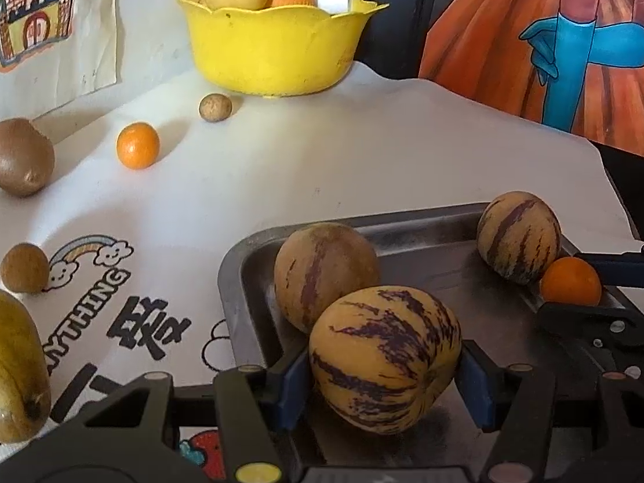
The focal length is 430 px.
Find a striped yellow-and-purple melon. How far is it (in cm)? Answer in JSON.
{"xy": [385, 349], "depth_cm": 12.1}
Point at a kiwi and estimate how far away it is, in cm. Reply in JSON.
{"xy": [24, 268], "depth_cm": 15.6}
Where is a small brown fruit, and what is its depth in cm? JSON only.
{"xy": [214, 106], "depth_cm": 33.3}
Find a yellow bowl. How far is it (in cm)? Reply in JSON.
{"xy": [279, 51], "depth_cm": 34.2}
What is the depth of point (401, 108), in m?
0.43
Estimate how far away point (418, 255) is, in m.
0.25
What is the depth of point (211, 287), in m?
0.20
